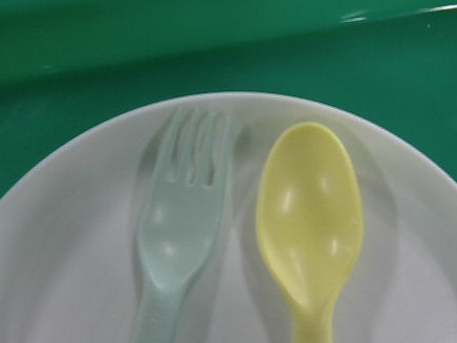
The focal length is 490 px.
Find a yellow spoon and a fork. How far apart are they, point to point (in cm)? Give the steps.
Yellow spoon: at (309, 204), depth ≈ 15.6 cm
Fork: at (180, 215), depth ≈ 15.8 cm
Offset in the image plane ≈ 4.2 cm
Depth offset = 15.8 - 15.6 = 0.2 cm
Distance = sqrt(offset in the image plane^2 + depth offset^2) = sqrt(4.2^2 + 0.2^2) = 4.2 cm
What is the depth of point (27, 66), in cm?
16.7
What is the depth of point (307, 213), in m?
0.156
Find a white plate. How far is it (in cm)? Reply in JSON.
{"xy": [435, 322], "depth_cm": 16.5}
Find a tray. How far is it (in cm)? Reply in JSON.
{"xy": [449, 21], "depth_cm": 18.1}
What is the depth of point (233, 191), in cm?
16.7
